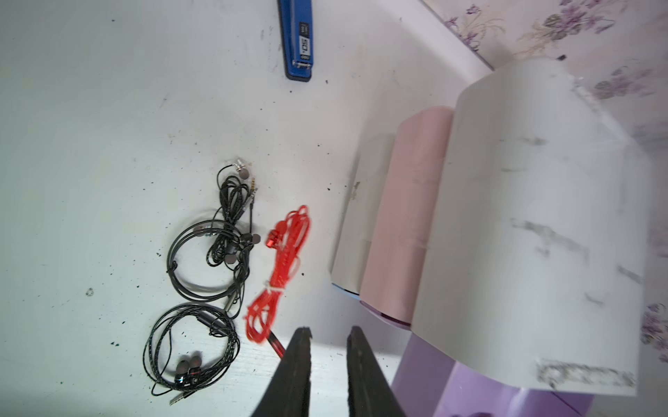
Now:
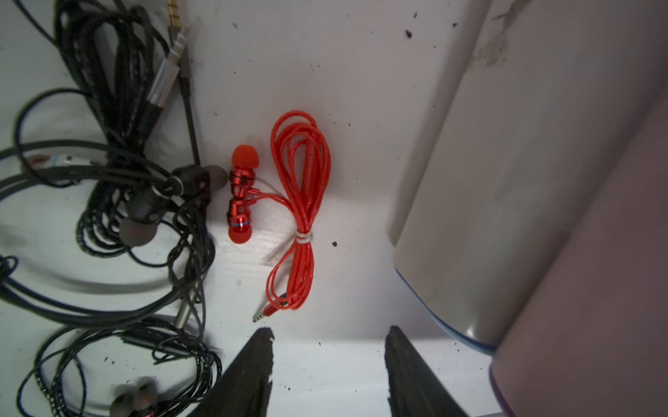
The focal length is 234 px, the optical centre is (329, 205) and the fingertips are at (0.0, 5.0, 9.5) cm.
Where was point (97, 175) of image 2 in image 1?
[221, 232]
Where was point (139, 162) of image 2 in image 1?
[233, 229]
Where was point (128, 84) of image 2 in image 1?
[237, 207]
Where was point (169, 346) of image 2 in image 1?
[218, 327]
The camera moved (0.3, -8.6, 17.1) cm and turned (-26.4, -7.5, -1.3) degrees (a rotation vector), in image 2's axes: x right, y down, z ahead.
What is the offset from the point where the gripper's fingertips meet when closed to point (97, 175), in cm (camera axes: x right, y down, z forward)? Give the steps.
Match in image 1: (221, 232)
Lens distortion: small
Corrected for the turn = (221, 232) rotated by (26.4, 7.5, 1.3) degrees = (252, 120)
Shift in x = 252 - 97 = 155 px
Pixels from centre = 252 - 329 = -77 px
Depth = (focal length × move right - pixels from centre × move ahead) / shift = (234 × 0.3 - (-77) × 17.1) / 155 = (70.2 - (-1316.7)) / 155 = 1386.9 / 155 = 8.9 cm
Right of the camera = (x - centre x) × depth / focal length = (97 - 329) × 8.9 / 234 = -8.8 cm
Down from the camera = (y - centre y) × depth / focal length = (175 - 205) × 8.9 / 234 = -1.1 cm
From the fingertips = (right, down, depth) - fingertips = (-8.8, -1.1, 8.9) - (0.0, 5.0, 9.5) = (-8.8, -6.1, -0.6) cm
If I closed now, would that point be between the fingertips? no
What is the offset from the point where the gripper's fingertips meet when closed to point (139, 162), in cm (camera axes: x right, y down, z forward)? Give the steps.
Match in image 1: (233, 229)
Lens distortion: small
Corrected for the turn = (233, 229) rotated by (26.4, 7.5, 1.3) degrees = (264, 117)
Shift in x = 264 - 139 = 125 px
Pixels from centre = 264 - 329 = -65 px
Depth = (focal length × move right - pixels from centre × move ahead) / shift = (234 × 0.3 - (-65) × 17.1) / 125 = (70.2 - (-1111.5)) / 125 = 1181.7 / 125 = 9.5 cm
Right of the camera = (x - centre x) × depth / focal length = (139 - 329) × 9.5 / 234 = -7.7 cm
Down from the camera = (y - centre y) × depth / focal length = (162 - 205) × 9.5 / 234 = -1.7 cm
From the fingertips = (right, down, depth) - fingertips = (-7.7, -1.7, 9.5) - (0.0, 5.0, 9.5) = (-7.7, -6.7, 0.0) cm
If I closed now, would that point be between the fingertips? no
